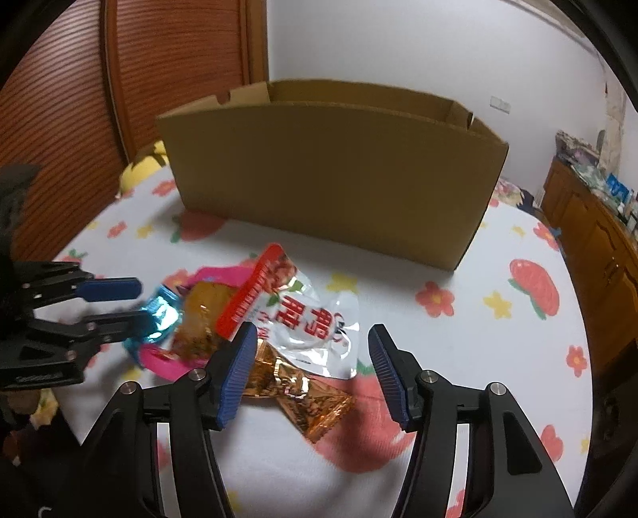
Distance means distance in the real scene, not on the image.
Q1. dist the spot at pixel <356, 404> to the spot at pixel <140, 301>? Roughly is fine. Reply in plain English.
A1. 19 cm

Q2. dist the spot at pixel <138, 299> to the spot at pixel <420, 280>? Roughly is fine. Reply in plain English.
A2. 24 cm

Q3. dist the spot at pixel <159, 99> to the spot at pixel <111, 287>? Roughly is fine. Reply in plain English.
A3. 89 cm

